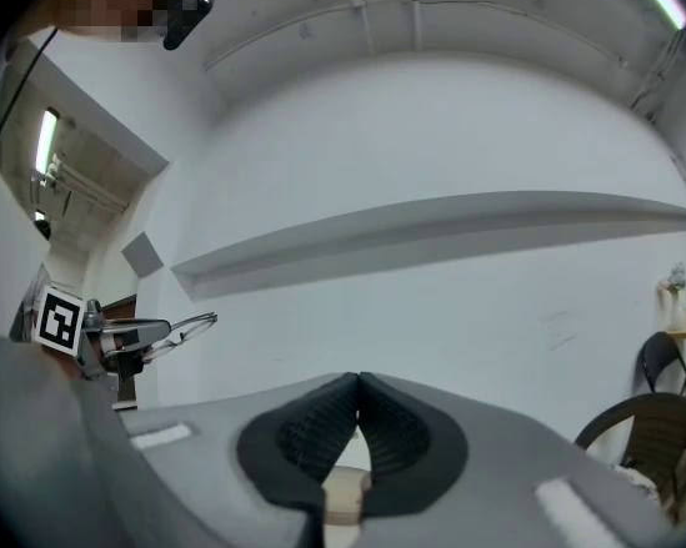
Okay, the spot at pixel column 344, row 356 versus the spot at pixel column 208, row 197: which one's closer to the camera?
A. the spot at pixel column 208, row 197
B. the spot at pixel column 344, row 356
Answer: B
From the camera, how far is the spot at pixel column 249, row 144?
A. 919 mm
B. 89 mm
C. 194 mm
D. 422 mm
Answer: A
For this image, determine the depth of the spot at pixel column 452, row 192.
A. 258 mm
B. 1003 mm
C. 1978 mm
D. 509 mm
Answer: D
